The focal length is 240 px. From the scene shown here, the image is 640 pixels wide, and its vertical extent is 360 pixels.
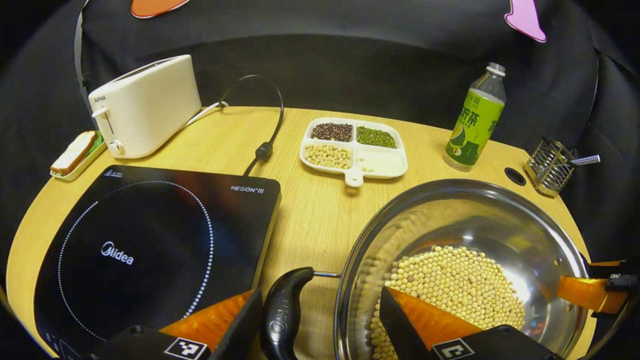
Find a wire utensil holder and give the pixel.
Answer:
(549, 167)

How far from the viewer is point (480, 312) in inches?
5.56

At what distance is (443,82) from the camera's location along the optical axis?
1.466ft

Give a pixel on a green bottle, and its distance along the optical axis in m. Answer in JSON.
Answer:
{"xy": [474, 121], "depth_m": 0.266}

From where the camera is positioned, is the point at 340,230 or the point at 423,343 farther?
the point at 340,230

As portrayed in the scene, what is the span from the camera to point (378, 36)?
0.394m

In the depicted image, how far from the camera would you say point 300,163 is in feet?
1.044

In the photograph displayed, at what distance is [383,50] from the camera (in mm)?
417

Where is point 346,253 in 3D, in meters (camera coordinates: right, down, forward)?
(0.025, 0.080, 0.211)

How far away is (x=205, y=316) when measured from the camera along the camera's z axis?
0.093 meters

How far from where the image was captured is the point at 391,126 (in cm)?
41.9

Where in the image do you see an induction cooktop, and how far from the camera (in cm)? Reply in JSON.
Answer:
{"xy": [154, 252], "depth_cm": 14.5}

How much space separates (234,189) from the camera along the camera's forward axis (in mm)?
209

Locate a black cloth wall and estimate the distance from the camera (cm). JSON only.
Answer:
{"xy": [337, 61], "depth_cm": 44.7}

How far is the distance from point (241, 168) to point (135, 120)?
204 mm

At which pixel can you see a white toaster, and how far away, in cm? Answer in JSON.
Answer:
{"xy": [144, 106], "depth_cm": 27.2}

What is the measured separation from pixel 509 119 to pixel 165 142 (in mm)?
789

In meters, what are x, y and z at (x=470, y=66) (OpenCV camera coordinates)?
(0.343, -0.312, 0.400)

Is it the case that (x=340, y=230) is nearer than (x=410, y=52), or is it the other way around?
(x=340, y=230)

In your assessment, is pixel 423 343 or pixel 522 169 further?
pixel 522 169

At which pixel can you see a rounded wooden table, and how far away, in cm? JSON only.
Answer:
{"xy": [316, 215], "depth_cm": 24.8}

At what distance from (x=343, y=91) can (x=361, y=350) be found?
526 mm

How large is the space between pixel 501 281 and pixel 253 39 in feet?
2.049
